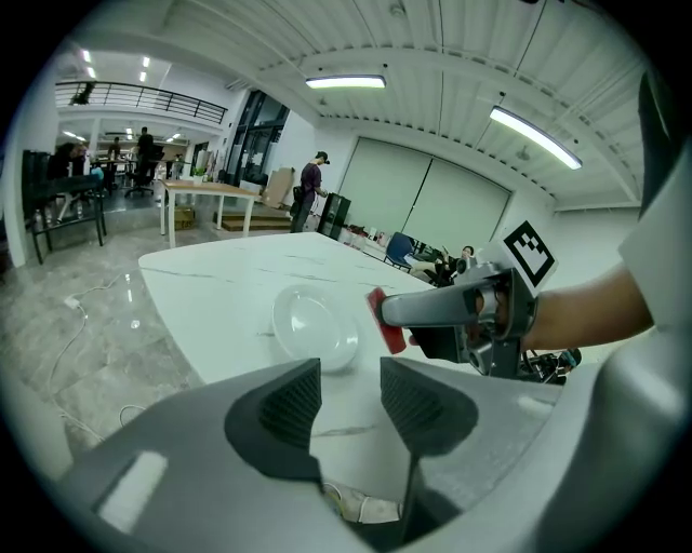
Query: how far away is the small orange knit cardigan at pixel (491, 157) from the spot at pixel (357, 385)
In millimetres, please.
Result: No small orange knit cardigan in view.
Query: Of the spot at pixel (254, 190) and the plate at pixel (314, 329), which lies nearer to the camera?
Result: The plate at pixel (314, 329).
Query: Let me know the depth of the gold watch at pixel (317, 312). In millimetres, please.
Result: Not visible.
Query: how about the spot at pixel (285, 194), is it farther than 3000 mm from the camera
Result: Yes.
